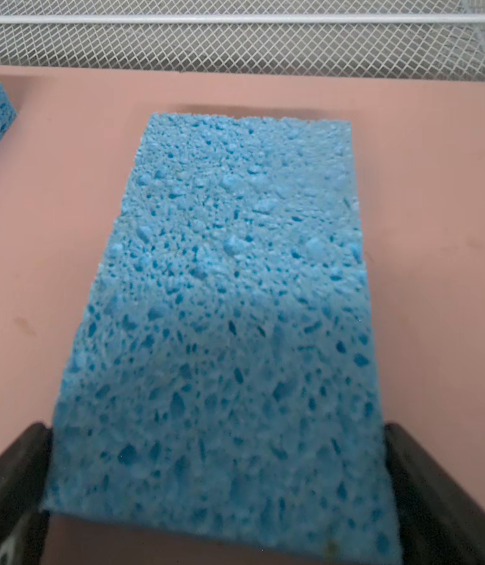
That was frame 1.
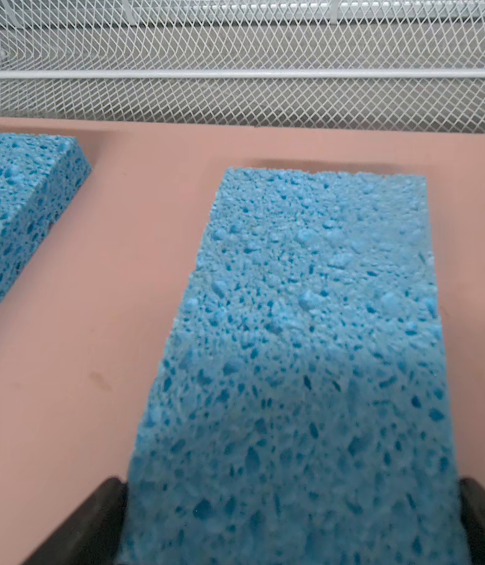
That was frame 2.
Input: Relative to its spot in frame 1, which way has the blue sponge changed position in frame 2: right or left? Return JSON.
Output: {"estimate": "right"}
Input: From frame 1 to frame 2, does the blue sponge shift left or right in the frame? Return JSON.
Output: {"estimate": "right"}
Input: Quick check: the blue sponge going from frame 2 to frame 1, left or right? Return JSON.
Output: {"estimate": "left"}
